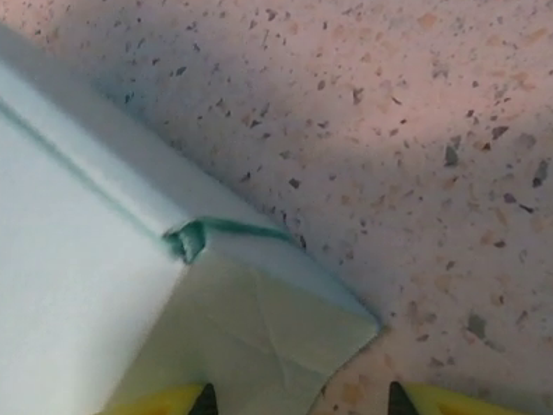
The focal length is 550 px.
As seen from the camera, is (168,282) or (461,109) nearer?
(168,282)

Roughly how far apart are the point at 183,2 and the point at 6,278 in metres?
0.096

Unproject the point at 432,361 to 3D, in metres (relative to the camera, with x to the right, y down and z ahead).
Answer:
(0.028, 0.027, 0.096)

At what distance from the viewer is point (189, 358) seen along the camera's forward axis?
3.41 inches

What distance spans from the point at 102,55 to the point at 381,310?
0.122m

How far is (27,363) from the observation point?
0.089 m

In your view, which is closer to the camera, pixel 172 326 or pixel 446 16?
pixel 172 326

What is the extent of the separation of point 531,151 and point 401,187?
0.024 m

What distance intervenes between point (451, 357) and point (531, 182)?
0.033 metres

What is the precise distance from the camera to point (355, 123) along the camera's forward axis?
11.5cm

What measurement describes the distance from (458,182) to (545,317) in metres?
0.028

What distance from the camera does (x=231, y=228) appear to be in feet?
0.305

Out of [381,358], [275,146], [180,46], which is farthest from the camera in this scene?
[180,46]

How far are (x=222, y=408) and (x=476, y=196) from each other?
5.9 cm

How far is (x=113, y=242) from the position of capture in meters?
0.085

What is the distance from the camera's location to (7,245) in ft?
0.307

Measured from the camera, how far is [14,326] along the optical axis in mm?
91

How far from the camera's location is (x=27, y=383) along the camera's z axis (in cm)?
8.9

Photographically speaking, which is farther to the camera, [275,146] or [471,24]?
[275,146]

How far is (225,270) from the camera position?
0.269ft

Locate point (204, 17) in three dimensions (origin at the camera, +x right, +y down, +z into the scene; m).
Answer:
(-0.020, -0.052, 0.149)

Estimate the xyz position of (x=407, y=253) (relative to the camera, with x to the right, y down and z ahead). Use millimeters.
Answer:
(25, 9, 103)

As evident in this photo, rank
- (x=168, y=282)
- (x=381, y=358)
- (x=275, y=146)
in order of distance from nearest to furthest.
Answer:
(x=168, y=282), (x=381, y=358), (x=275, y=146)
